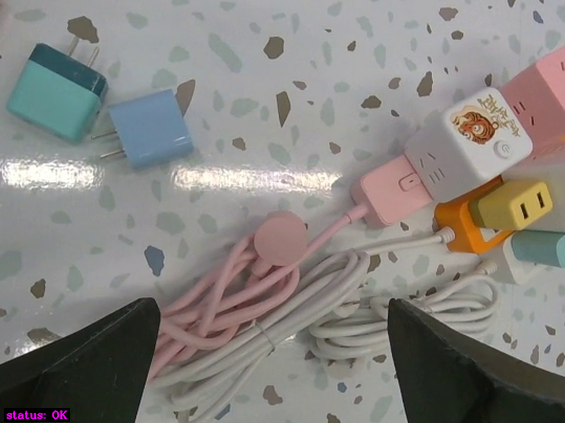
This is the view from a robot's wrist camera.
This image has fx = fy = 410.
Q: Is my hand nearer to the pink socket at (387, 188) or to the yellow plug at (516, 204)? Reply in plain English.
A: The pink socket is the nearer one.
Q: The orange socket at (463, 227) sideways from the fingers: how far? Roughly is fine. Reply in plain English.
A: 152 mm right.
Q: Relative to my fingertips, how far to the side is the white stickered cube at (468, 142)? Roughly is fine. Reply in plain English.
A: Should be 124 mm right.
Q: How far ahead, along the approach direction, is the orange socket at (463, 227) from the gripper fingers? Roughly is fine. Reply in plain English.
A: 153 mm in the pointing direction.
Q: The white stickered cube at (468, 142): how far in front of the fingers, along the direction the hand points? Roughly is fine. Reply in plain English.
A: 145 mm ahead.
